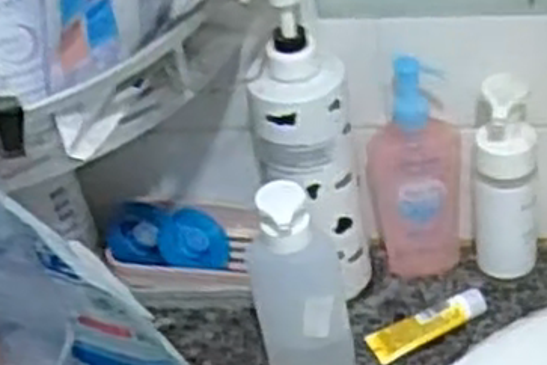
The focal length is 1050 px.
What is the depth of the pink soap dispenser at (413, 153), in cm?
79.4
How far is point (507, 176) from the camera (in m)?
0.765
